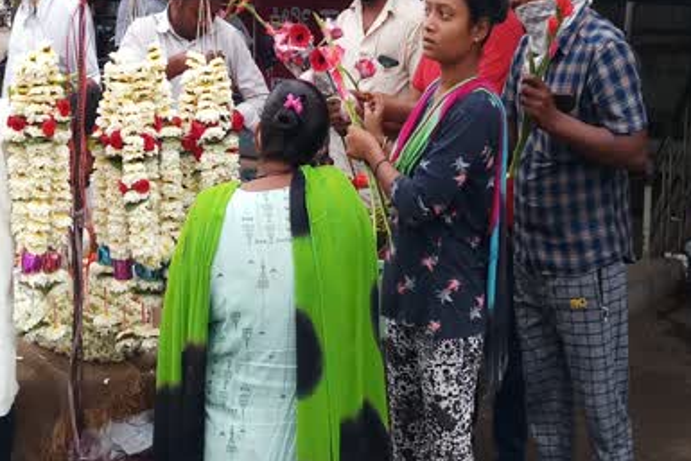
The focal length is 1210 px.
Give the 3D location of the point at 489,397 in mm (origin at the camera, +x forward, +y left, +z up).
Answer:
(4954, -565, -661)

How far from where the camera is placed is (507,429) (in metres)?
4.49

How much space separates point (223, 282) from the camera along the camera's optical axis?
2.82m

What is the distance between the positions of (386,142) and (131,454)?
129cm

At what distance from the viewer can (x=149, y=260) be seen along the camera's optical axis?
355 cm

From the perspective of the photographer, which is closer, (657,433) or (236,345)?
(236,345)

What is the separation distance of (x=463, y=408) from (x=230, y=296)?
98 centimetres

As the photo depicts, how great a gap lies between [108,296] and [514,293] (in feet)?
4.31

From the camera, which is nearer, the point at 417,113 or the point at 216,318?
the point at 216,318

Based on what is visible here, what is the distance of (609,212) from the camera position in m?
3.74

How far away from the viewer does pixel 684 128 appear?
24.4 ft

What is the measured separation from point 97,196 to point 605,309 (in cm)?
156

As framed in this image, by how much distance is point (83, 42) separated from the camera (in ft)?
11.6

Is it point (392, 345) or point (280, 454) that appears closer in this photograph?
point (280, 454)

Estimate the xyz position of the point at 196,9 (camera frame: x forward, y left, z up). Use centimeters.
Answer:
(491, 61, 91)

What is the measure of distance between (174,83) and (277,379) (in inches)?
88.3

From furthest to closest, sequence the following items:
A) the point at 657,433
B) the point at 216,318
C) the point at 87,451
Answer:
1. the point at 657,433
2. the point at 87,451
3. the point at 216,318

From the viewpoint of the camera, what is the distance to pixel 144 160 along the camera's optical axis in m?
3.50

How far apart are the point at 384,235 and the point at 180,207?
70cm

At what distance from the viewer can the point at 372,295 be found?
2949 millimetres

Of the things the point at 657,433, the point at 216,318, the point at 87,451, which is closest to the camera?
the point at 216,318

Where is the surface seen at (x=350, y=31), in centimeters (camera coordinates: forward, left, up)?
(429, -2, 71)

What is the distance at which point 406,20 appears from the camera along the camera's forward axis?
13.8ft
